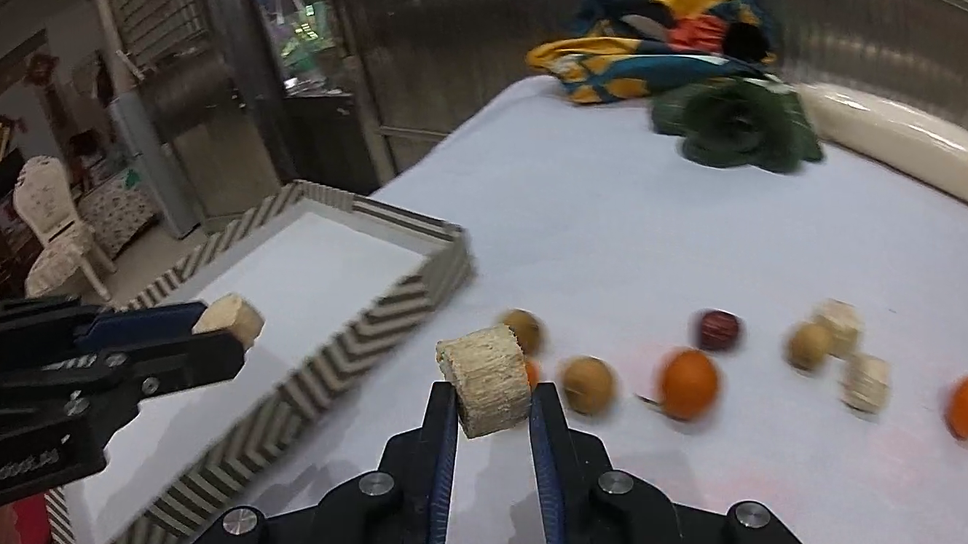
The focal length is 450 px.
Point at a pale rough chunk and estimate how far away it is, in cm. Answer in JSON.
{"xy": [482, 363], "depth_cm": 11.8}
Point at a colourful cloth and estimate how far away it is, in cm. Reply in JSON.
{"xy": [644, 44], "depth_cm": 45.4}
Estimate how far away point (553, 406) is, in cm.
10.4
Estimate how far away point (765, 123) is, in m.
0.330
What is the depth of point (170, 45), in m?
1.424
